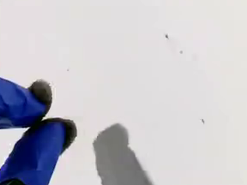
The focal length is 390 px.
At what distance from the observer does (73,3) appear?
0.632 ft

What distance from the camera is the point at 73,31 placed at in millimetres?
188

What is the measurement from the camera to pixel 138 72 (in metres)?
0.153

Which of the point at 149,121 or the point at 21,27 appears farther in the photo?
the point at 21,27

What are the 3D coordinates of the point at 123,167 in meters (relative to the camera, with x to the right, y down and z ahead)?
(0.000, 0.029, 0.150)

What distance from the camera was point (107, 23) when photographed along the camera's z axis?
0.562ft

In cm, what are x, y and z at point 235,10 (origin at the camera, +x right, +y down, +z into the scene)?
(3.6, -2.6, 12.8)

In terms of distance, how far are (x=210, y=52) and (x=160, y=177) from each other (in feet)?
0.152

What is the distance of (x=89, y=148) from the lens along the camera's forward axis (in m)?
0.165

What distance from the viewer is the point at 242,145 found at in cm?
11.9

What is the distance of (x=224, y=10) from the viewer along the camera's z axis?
131 mm

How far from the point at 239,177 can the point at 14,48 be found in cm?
15.4

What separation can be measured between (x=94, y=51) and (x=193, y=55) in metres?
0.053

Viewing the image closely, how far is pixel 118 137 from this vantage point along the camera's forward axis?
15.4cm

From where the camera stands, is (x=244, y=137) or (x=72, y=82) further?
(x=72, y=82)

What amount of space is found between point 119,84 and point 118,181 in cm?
3.9

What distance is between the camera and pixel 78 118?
17.3cm

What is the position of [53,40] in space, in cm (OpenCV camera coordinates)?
(-3.6, -2.7, 19.8)
